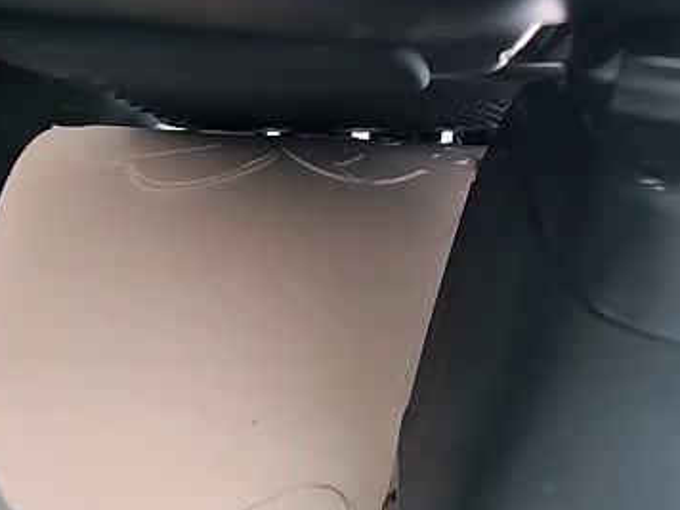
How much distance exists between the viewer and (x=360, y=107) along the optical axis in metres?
0.085

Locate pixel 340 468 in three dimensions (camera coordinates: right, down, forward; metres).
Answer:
(0.000, 0.033, 0.090)

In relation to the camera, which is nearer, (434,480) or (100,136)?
(434,480)

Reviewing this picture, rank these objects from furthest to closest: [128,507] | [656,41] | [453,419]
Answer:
[128,507]
[453,419]
[656,41]

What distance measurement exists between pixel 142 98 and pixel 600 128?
0.060m

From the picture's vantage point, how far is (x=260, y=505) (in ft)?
0.300

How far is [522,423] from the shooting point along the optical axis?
63 millimetres

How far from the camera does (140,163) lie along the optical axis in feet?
0.307

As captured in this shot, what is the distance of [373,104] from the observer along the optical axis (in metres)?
0.082

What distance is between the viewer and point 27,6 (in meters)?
0.054

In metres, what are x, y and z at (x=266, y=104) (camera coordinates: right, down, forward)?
(-0.011, -0.022, 0.083)

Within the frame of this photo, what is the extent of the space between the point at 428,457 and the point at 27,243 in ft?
0.223

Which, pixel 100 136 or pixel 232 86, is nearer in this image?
pixel 232 86

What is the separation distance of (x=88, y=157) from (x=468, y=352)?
6.7 centimetres

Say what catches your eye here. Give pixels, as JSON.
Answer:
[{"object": "cup", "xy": [211, 339]}]

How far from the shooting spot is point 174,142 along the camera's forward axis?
3.74 inches

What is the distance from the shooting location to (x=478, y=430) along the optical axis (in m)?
0.068
